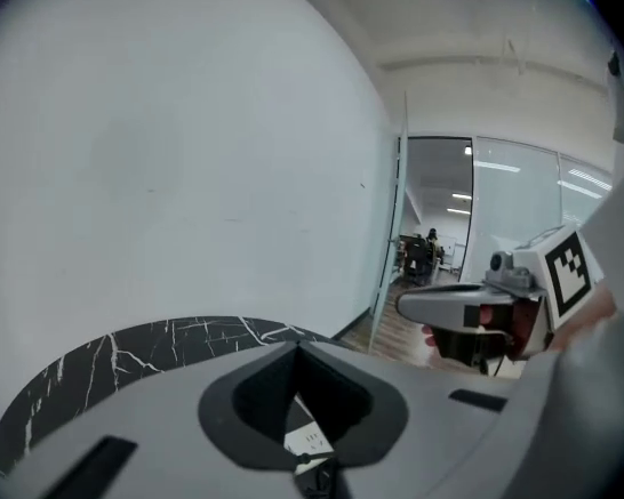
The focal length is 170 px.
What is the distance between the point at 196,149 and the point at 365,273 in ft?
5.027

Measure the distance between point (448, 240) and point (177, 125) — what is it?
4.370 m

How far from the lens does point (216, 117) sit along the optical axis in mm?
409

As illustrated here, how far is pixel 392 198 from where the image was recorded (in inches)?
72.20

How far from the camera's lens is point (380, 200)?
1.551 metres

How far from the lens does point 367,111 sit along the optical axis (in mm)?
1144

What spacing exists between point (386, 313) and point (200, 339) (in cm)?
218.6

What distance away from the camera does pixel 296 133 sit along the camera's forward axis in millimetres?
670

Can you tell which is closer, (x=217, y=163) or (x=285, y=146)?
(x=217, y=163)

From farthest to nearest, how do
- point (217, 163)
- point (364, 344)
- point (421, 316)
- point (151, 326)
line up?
point (364, 344) → point (217, 163) → point (151, 326) → point (421, 316)

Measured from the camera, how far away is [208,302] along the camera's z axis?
0.501 metres

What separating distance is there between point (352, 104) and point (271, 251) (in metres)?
1.117

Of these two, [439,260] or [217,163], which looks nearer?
[217,163]

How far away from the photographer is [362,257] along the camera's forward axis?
1462 millimetres

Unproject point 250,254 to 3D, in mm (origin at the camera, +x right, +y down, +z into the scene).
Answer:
(-227, 16, 612)

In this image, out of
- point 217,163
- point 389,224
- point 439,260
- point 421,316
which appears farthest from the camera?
point 439,260

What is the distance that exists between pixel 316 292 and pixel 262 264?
45.6 cm

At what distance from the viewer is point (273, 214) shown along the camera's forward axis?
662 millimetres

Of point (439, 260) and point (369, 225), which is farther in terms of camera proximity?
point (439, 260)

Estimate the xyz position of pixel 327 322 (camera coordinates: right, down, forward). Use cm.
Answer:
(12.1, 53.8, 120.5)

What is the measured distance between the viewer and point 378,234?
1.677m

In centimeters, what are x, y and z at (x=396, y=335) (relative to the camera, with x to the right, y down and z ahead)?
(89.1, 87.6, 159.8)

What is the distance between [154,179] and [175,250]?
0.670 feet
